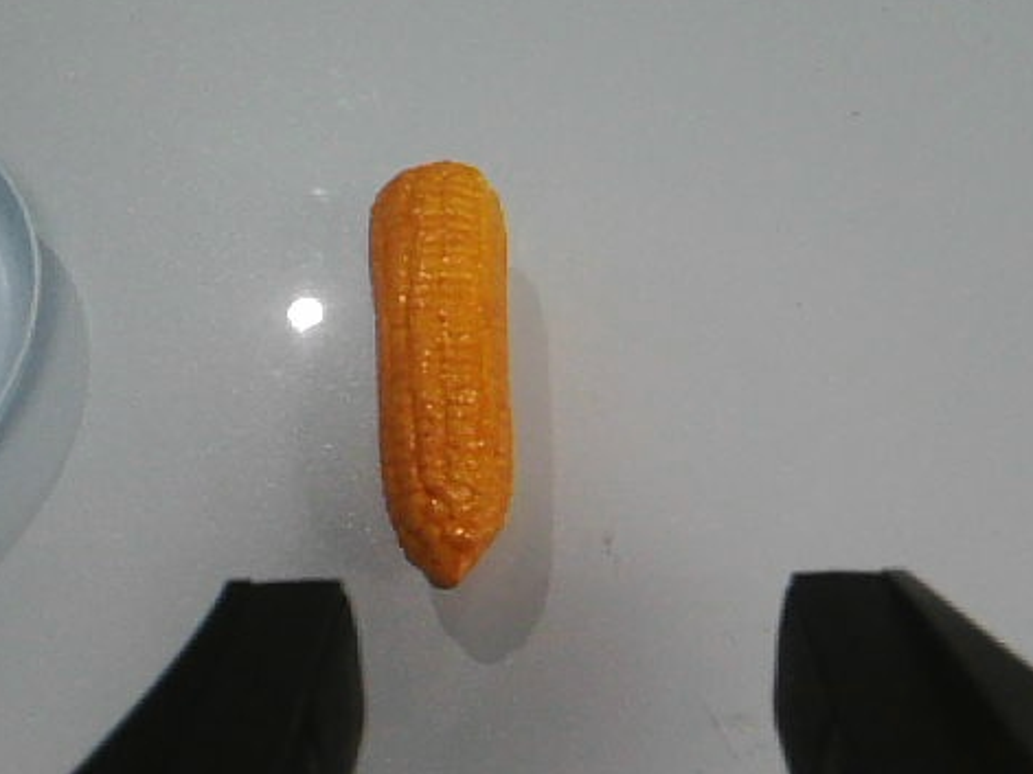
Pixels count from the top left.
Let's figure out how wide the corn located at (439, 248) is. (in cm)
To fit around the corn located at (439, 248), the fingers should spread 3.8 cm.
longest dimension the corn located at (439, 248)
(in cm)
Along its longest axis, the corn located at (439, 248) measures 13.3 cm.
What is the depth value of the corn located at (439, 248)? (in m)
The corn located at (439, 248) sits 0.325 m from the camera.
